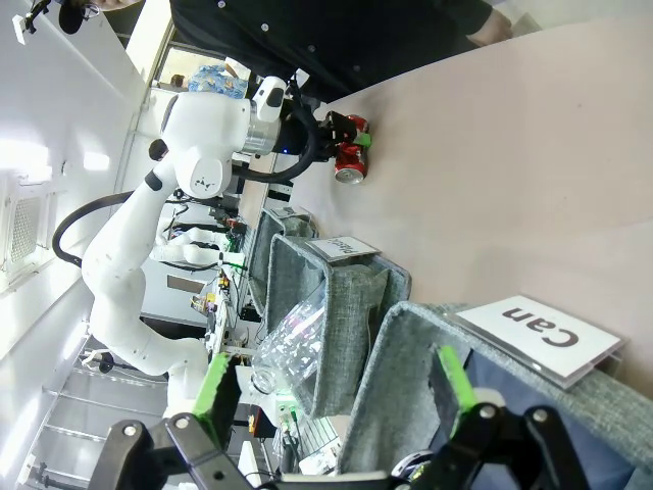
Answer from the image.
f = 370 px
The camera sees the spot at pixel x=445, y=118 at a depth of 44.4 centimetres.
The distance between the camera and the spot at pixel x=101, y=39 comes out to 273.4 centimetres.
Seen from the camera, the spot at pixel x=594, y=312 lies at a depth of 22.1 centimetres.
